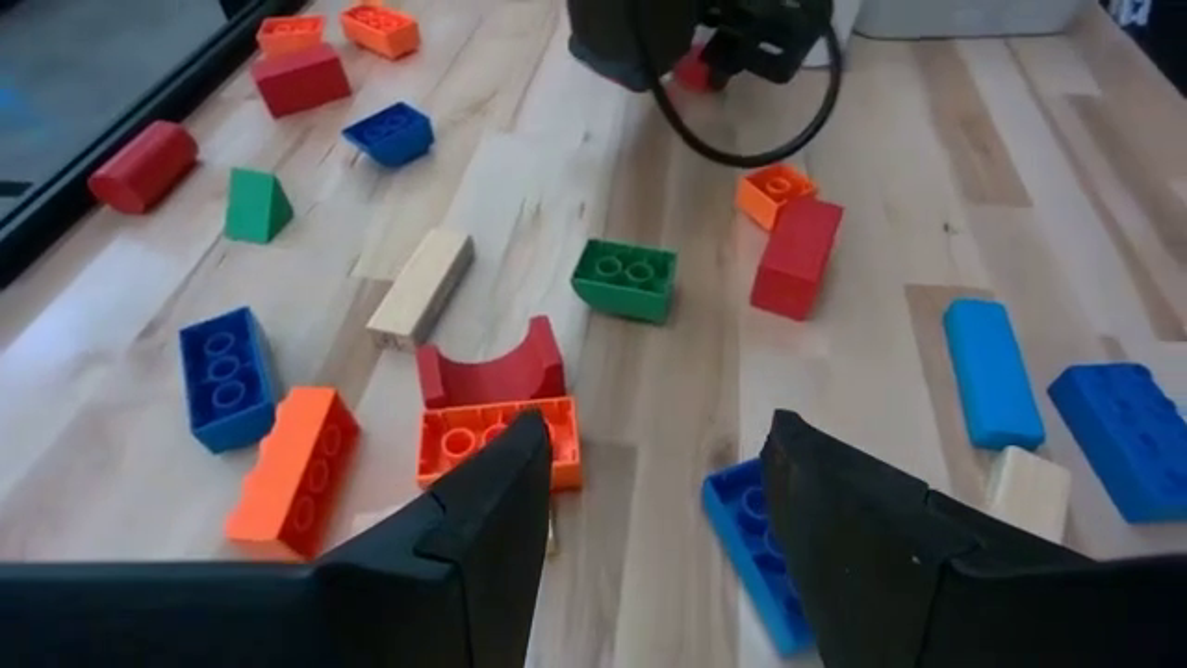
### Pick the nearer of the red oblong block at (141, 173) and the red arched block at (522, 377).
red arched block

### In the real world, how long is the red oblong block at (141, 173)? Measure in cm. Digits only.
6.5

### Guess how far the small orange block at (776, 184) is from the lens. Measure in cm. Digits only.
34.4

